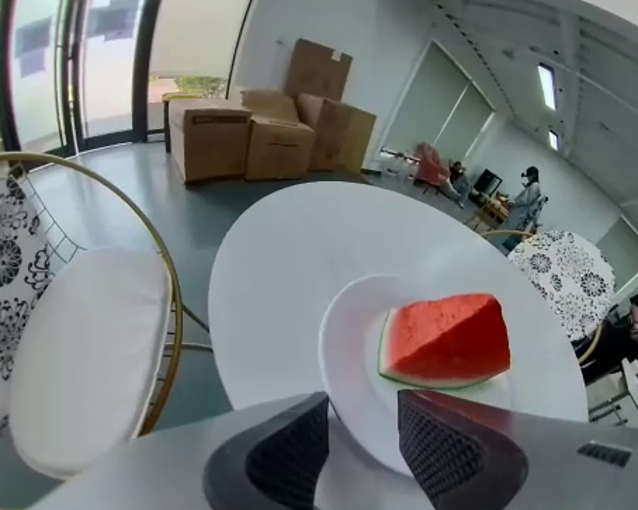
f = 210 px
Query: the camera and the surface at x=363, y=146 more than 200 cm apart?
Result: yes
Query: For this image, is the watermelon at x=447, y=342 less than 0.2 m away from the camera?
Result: yes
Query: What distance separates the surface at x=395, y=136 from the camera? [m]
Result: I'd say 3.296 m.
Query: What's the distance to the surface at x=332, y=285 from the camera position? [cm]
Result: Around 17.7 cm.
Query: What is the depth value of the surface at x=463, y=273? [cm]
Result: That's 25.8 cm.
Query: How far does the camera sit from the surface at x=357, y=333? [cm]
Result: Looks like 14.5 cm.
